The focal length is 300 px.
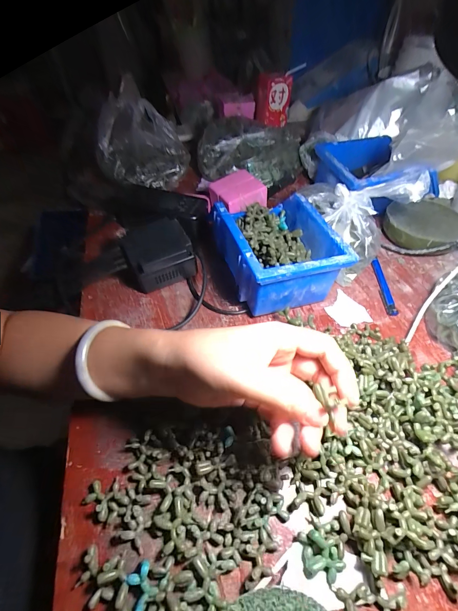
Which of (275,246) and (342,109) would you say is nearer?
(275,246)

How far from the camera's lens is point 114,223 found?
477 mm

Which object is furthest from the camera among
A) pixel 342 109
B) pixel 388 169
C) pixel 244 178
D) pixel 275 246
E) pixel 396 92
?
pixel 342 109

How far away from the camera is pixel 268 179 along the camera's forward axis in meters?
0.546

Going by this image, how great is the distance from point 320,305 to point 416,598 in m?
0.269

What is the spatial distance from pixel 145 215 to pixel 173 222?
0.187 feet

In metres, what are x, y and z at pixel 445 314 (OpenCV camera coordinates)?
(0.238, 0.010, 0.335)

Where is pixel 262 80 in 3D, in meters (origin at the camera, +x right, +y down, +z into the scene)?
(0.066, -0.446, 0.605)

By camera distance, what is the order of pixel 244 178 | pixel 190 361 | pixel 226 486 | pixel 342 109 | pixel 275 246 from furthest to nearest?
pixel 342 109, pixel 244 178, pixel 275 246, pixel 226 486, pixel 190 361

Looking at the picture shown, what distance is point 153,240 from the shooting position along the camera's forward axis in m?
0.387

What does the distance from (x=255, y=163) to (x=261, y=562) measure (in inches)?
20.98

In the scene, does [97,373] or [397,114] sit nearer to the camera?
[97,373]

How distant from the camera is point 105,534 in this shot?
0.770 feet

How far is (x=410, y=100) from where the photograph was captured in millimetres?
508

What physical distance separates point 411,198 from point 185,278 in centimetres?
29.3

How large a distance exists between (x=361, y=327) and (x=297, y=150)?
1.224 feet

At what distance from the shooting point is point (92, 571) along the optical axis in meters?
0.215

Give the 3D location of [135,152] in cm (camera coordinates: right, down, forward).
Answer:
(-16.4, -26.9, 53.4)

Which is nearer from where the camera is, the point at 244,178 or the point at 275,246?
the point at 275,246

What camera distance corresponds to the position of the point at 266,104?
2.225 ft

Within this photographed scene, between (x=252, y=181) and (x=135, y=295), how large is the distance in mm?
249

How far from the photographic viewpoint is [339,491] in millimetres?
246

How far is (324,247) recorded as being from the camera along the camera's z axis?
36.9cm
